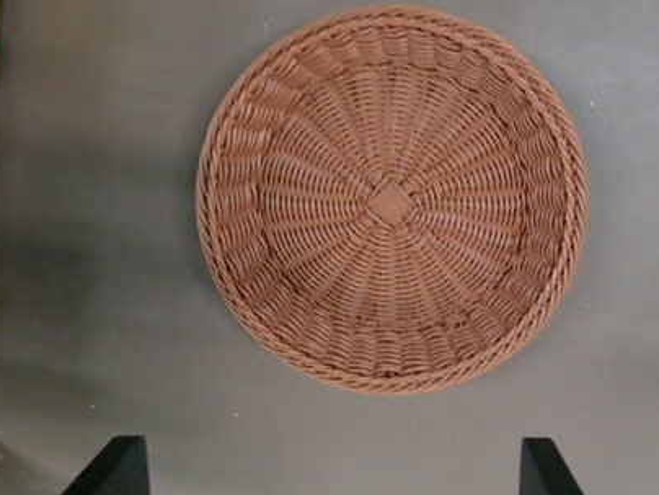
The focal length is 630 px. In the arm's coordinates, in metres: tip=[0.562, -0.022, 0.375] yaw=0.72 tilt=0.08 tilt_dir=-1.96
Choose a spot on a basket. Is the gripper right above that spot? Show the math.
Basket: pixel (393, 193)
Spot straight below the gripper: (399, 218)
Error right in the picture: about -0.004 m
Error up in the picture: about 0.021 m
Picture right, in the arm's axes = (cos(yaw), sin(yaw)) = (cos(0.72), sin(0.72)) = (0.752, 0.659)
Picture up, in the arm's axes = (-sin(yaw), cos(yaw)) = (-0.659, 0.752)
Move = error right * picture right + error up * picture up = -0.004 * (0.752, 0.659) + 0.021 * (-0.659, 0.752) = (-0.017, 0.013) m
Target = tip + move = (0.562, -0.022) + (-0.017, 0.013) = (0.545, -0.009) m
Distance to move = sqrt((-0.017)^2 + 0.013^2) = 0.021 m
Lined up (within 0.02 m)? 0.021 >= 0.02, so no
